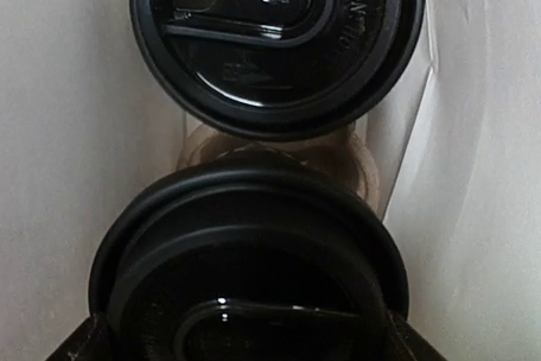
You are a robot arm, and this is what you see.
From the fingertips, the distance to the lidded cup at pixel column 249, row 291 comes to 18 millimeters.
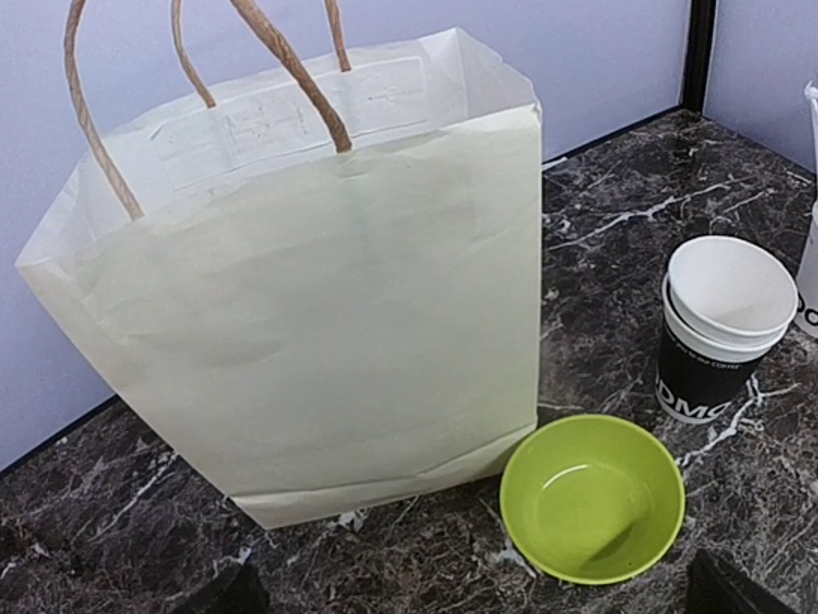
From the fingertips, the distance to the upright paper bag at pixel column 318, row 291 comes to 135 millimeters.
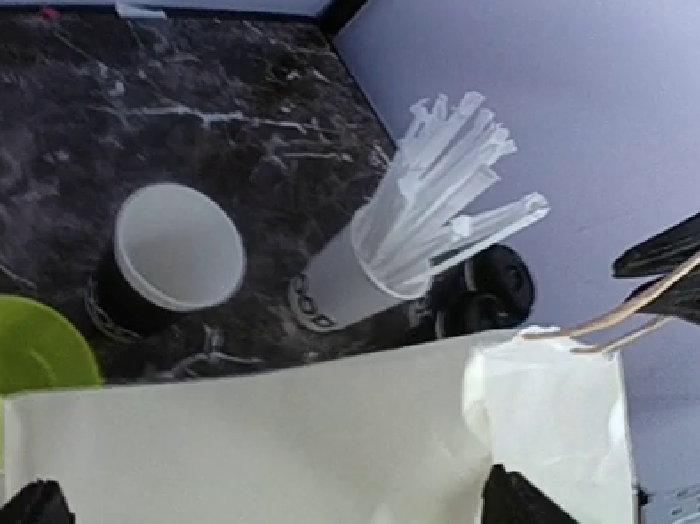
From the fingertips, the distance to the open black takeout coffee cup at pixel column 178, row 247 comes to 324 millimeters.
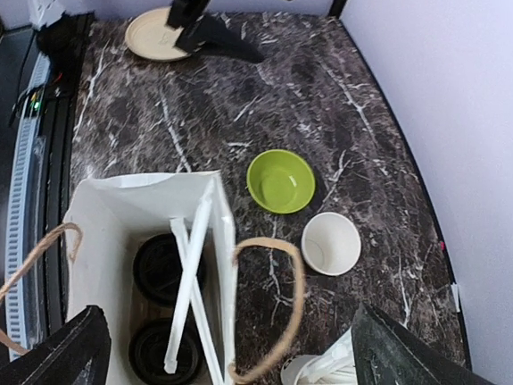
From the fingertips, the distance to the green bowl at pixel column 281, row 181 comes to 448 millimeters.
